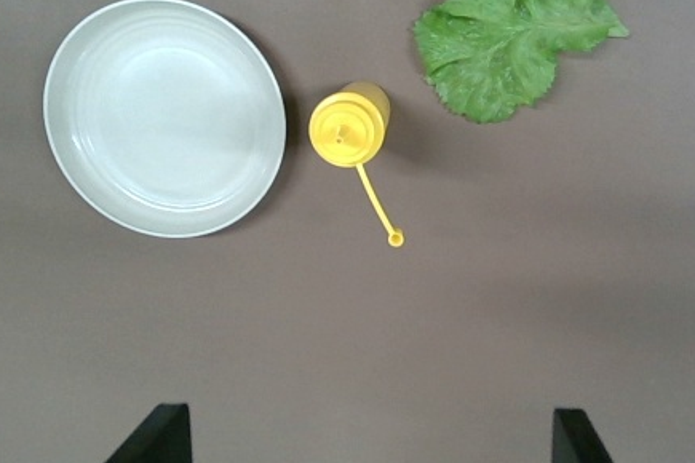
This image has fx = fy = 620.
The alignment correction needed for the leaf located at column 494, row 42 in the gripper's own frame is 77 millimeters to the right and 146 millimeters up.
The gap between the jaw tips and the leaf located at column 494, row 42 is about 396 millimeters.
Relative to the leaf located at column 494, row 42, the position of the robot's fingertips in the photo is lower.
